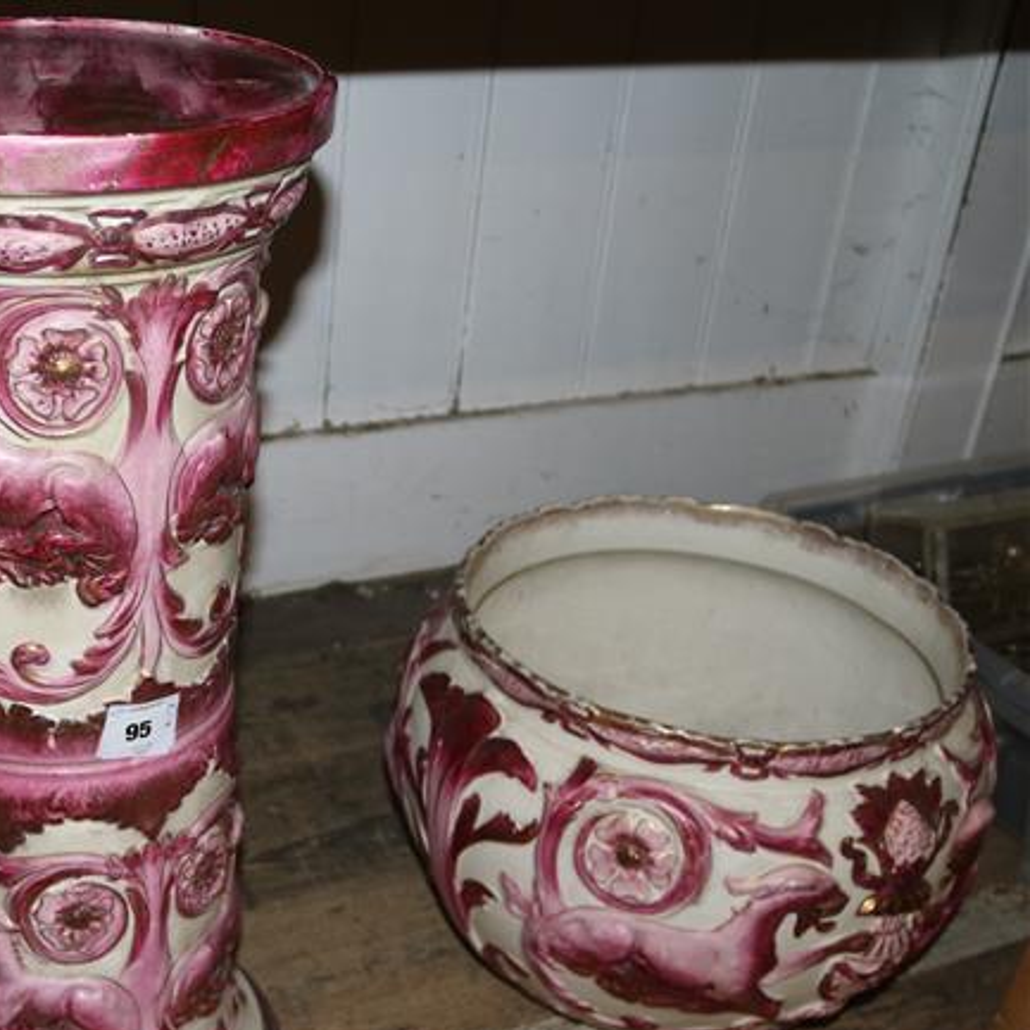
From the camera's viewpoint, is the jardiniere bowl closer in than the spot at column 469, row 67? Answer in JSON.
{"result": true}
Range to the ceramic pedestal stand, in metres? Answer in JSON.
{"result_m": 1.24}
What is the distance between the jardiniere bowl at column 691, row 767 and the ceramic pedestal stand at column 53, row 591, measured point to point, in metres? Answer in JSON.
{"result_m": 0.37}
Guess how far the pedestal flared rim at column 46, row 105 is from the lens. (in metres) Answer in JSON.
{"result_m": 1.32}
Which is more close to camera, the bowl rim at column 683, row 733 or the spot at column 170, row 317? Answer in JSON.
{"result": "spot at column 170, row 317"}
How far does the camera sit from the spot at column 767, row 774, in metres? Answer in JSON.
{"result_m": 1.39}
